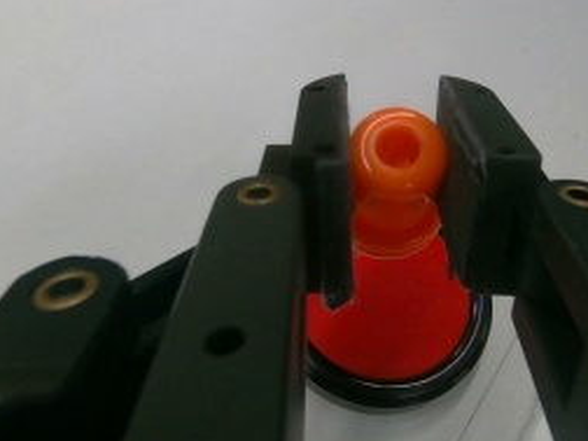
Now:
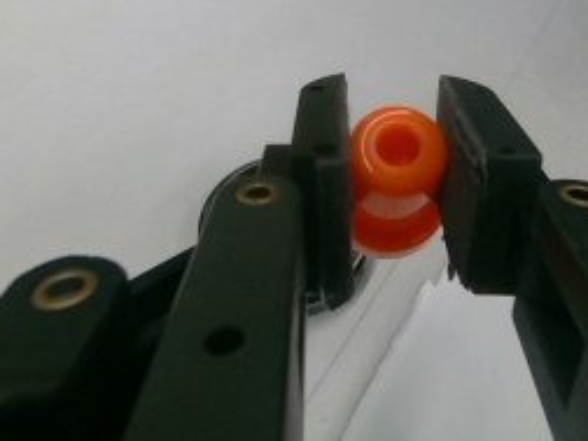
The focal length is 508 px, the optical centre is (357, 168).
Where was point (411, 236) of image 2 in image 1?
on the gripper
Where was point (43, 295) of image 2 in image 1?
on the gripper
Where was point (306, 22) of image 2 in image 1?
[394, 26]
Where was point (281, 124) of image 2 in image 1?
hidden
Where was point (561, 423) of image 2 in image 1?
on the gripper
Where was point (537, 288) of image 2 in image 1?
on the gripper
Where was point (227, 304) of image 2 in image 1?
on the gripper
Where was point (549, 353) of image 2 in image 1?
on the gripper
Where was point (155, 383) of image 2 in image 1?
on the gripper
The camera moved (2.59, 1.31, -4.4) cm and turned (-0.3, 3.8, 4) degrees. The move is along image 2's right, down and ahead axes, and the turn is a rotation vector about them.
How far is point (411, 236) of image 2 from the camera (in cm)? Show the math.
In image 1: it moves with the camera, so can't triangulate
Depth by eye ≈ 10.4 cm
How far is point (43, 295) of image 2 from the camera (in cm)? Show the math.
In image 1: it moves with the camera, so can't triangulate
Depth by eye ≈ 5.7 cm
